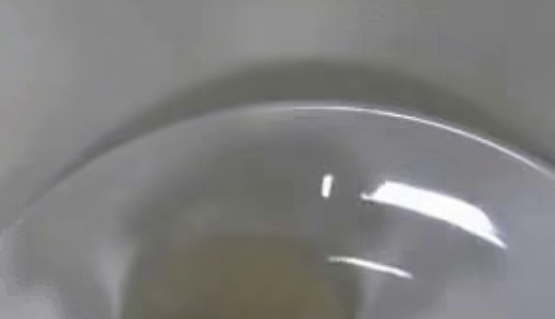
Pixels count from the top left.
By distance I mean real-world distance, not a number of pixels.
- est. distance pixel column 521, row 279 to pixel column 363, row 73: 0.10 metres
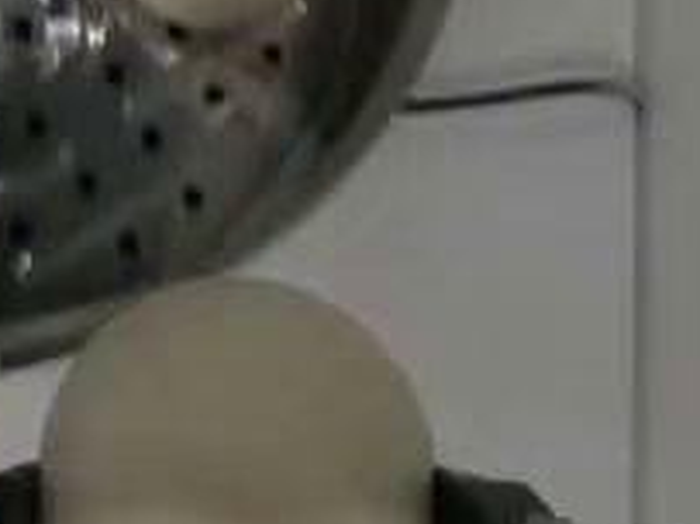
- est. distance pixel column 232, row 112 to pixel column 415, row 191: 0.19 metres
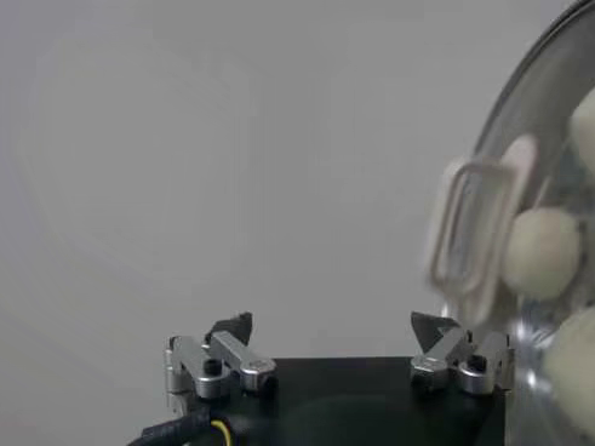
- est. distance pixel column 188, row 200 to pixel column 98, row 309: 0.22 metres
